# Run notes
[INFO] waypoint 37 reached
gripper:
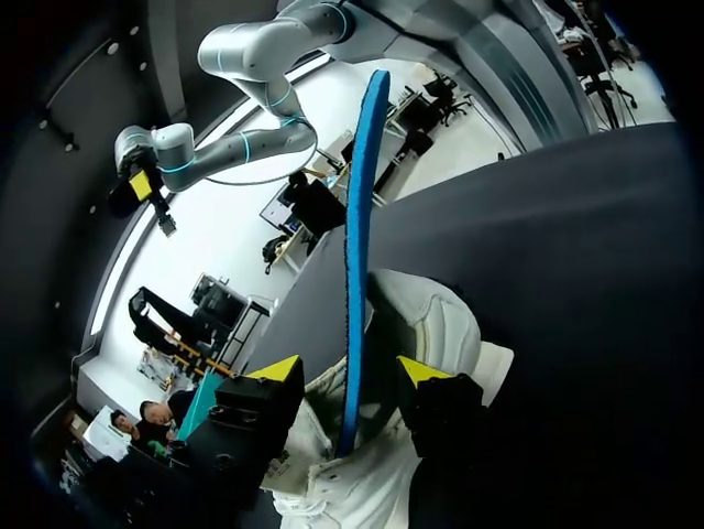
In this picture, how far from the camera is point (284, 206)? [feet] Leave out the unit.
10
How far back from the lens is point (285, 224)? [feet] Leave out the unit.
9
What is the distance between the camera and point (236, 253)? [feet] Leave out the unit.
9
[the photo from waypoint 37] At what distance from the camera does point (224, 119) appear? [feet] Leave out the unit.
7
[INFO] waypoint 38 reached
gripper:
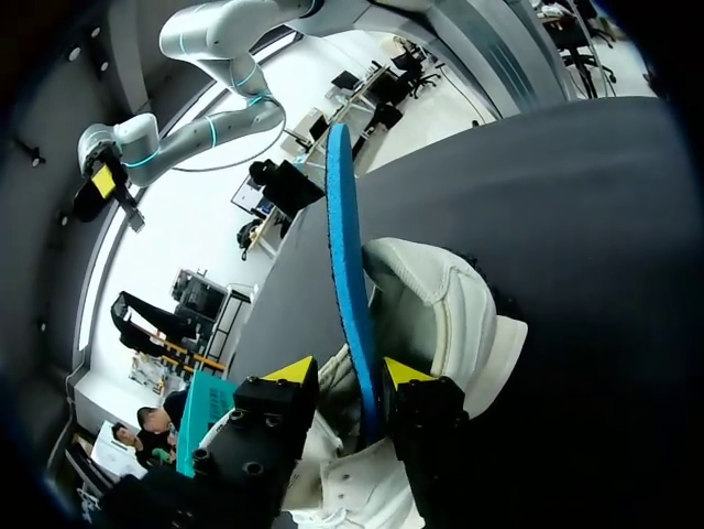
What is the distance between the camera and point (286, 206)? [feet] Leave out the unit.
7
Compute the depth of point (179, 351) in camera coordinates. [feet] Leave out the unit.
6
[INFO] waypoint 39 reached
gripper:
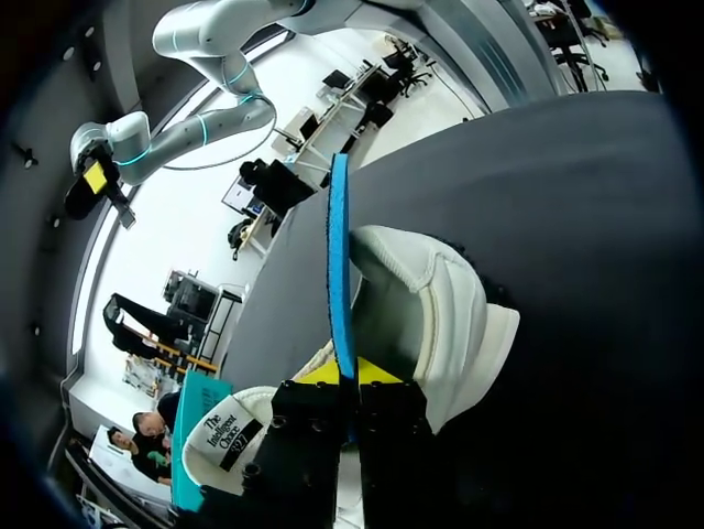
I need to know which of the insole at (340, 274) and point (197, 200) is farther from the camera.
point (197, 200)
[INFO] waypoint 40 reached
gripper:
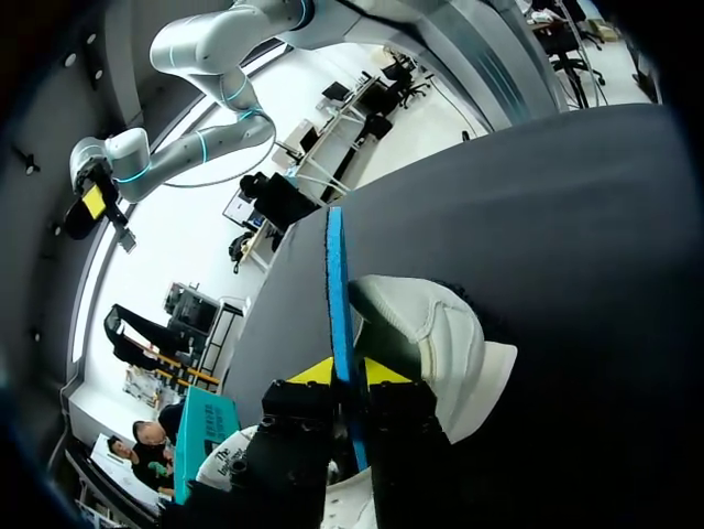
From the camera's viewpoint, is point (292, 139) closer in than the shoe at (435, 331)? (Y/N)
N
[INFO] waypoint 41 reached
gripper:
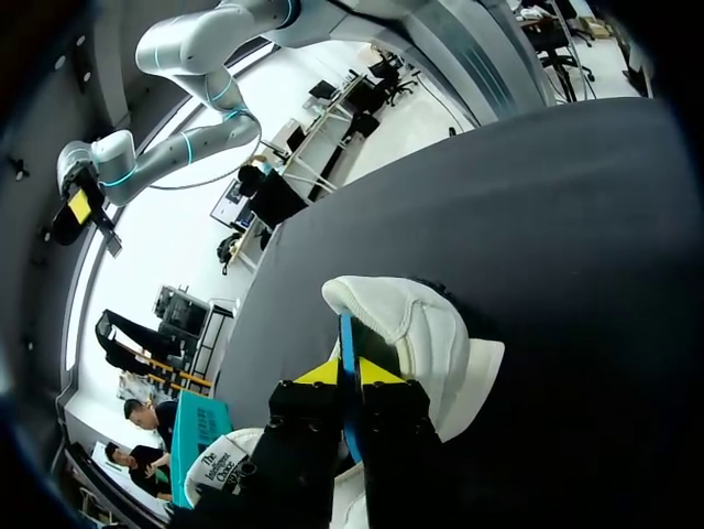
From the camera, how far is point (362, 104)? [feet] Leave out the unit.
11
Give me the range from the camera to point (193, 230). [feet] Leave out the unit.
8
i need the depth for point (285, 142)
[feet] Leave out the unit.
10
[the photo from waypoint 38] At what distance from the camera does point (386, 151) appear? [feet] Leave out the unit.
9
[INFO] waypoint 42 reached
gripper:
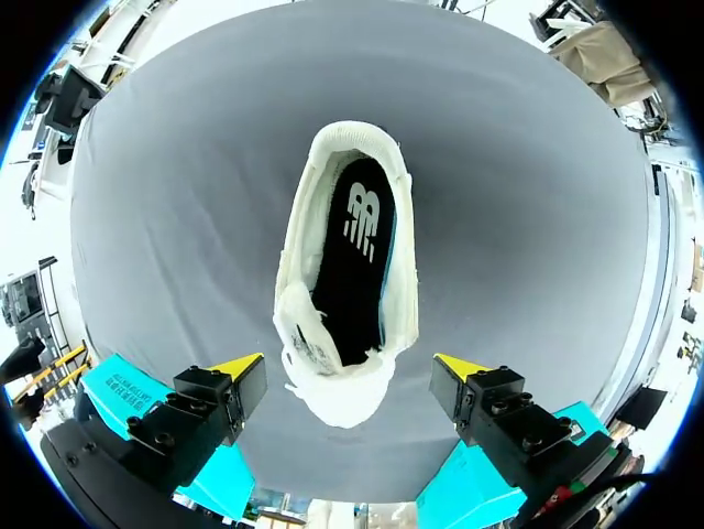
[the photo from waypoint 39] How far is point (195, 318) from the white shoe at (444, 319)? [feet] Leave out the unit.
9
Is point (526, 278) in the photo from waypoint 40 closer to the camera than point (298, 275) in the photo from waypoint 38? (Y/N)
Y
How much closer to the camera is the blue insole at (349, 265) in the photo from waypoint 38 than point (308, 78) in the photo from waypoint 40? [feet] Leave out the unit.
10
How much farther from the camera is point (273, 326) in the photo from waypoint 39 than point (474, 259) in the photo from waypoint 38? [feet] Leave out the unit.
1
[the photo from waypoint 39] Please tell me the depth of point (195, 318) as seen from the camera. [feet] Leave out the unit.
7
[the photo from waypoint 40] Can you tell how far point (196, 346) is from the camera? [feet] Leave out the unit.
7
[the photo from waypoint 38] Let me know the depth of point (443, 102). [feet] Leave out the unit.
7
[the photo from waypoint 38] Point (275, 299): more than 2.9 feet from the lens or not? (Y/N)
N
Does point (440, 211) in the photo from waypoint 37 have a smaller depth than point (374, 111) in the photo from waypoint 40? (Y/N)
Y
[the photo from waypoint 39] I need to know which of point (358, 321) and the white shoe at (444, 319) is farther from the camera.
point (358, 321)
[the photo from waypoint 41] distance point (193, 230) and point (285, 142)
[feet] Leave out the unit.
6
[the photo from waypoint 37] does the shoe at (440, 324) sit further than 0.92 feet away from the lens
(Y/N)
N
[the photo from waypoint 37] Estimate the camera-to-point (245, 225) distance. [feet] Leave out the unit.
9
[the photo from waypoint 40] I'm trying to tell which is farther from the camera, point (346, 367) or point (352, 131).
point (352, 131)
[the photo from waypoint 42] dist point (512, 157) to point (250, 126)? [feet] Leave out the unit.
1
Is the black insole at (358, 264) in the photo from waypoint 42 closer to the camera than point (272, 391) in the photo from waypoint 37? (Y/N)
N
